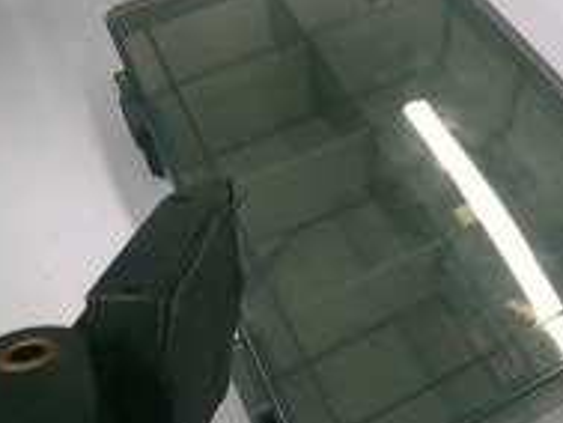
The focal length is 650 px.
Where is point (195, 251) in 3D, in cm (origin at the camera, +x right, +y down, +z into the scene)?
(-1.0, 0.5, 8.0)

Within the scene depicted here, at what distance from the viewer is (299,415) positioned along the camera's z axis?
168mm

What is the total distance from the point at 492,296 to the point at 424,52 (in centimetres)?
11.8

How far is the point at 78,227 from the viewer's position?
0.862ft

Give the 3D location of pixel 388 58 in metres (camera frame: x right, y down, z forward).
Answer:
(0.043, -0.062, 0.254)

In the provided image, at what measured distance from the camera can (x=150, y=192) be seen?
268 millimetres

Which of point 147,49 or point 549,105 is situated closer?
point 549,105

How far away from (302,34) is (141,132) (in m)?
0.071

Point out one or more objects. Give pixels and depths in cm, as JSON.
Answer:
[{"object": "box", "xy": [382, 186], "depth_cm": 23.9}]

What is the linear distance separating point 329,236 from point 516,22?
0.144 m

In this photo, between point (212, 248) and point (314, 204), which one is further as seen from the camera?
point (314, 204)

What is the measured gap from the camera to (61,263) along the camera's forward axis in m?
0.255

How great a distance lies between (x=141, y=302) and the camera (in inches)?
2.72

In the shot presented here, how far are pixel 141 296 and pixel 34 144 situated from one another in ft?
0.783

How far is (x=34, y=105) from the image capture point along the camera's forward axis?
29.9cm

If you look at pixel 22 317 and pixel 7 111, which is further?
pixel 7 111

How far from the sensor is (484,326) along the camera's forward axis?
0.182 meters

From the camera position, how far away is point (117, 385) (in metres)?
0.072
